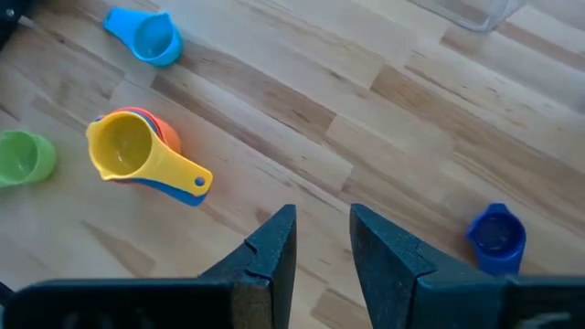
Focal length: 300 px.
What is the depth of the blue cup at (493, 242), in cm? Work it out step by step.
Actual size ≈ 5.5 cm
Opposite edges: (475, 250), (525, 230)
Size in pixels = √((525 − 475)² + (250 − 230)²) = 54 px
Distance = focal length × actual size ÷ size in pixels = 300 × 5.5 ÷ 54 = 30.6 cm
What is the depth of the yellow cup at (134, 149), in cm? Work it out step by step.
Actual size ≈ 11.7 cm
Opposite edges: (87, 139), (192, 162)
Size in pixels = √((192 − 87)² + (162 − 139)²) = 107 px
Distance = focal length × actual size ÷ size in pixels = 300 × 11.7 ÷ 107 = 32.8 cm
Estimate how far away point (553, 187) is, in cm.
32.9
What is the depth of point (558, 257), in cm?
32.3
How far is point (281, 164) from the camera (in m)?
0.36
